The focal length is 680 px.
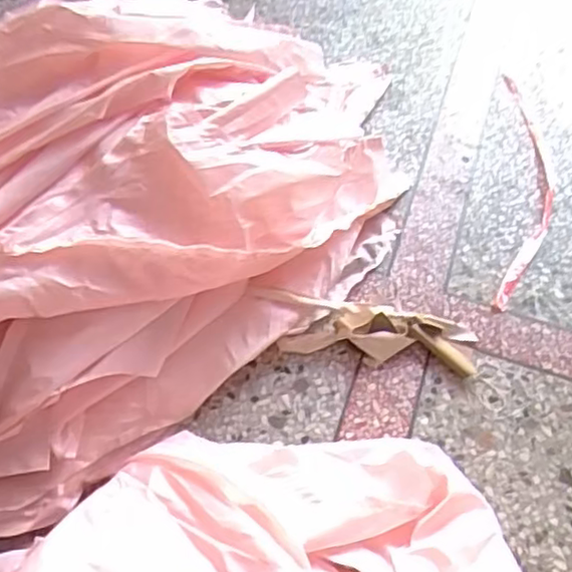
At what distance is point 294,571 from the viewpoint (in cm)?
49.9

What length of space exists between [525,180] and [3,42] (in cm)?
65.7

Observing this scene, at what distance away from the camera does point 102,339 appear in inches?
23.38

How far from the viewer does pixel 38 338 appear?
57.1 centimetres

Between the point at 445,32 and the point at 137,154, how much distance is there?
2.304 feet

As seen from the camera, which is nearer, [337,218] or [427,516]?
[427,516]

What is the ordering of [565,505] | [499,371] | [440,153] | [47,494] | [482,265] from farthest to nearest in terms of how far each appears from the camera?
[440,153]
[482,265]
[499,371]
[565,505]
[47,494]

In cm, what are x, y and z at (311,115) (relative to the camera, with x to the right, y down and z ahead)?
(3.0, -20.2, 81.1)

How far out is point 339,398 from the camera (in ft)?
2.288

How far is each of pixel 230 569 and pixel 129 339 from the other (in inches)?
8.49

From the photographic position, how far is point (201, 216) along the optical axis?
2.063ft

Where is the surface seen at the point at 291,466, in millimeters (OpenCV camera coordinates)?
(5, 158, 595)

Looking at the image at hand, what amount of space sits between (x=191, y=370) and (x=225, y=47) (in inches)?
13.54

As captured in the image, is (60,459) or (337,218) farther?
(337,218)

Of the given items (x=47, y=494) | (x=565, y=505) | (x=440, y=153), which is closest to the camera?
(x=47, y=494)

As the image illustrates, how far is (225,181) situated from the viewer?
63.9 centimetres

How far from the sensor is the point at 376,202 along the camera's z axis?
32.26 inches

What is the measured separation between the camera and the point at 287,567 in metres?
0.501

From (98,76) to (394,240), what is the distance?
1.285 ft

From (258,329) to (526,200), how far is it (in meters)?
0.427

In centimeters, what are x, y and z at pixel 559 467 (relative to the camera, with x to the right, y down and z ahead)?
(26.7, 17.7, 66.8)

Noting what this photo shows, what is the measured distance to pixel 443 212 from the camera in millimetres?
864

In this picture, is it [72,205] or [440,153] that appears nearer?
[72,205]
